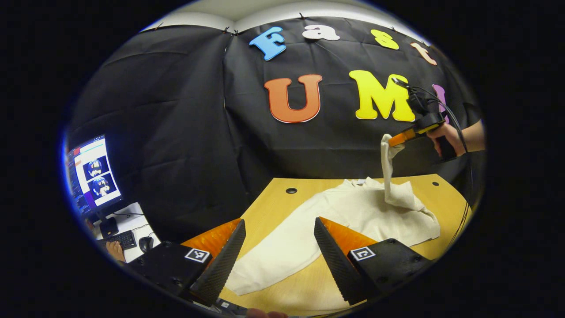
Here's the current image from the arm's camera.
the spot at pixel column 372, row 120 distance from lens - 560 millimeters.
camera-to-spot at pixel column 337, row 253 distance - 73 millimeters.
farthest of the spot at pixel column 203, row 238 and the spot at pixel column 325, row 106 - The spot at pixel column 325, row 106.
